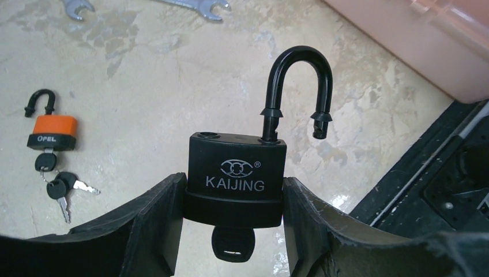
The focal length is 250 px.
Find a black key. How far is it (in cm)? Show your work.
Pixel: (233, 245)
Edge pixels: (211, 243), (254, 246)
Size in pixels = √((254 - 211)² + (246 - 243)²) = 43 px
Physical size ≈ 2.5 cm
Depth = focal length × physical size / size in pixels = 250 × 2.5 / 43 = 14.5 cm
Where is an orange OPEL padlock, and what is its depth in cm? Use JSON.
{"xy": [53, 131], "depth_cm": 29.8}
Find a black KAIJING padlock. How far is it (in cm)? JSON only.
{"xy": [236, 173], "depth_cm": 13.0}
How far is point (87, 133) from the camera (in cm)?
32.5
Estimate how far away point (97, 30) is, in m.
0.36
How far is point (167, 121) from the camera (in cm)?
34.3
